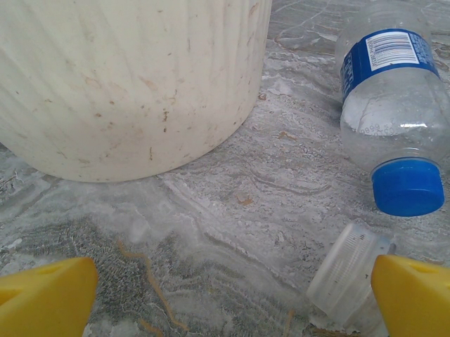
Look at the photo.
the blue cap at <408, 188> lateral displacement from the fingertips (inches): 3 right
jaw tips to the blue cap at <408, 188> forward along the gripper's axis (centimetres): 5
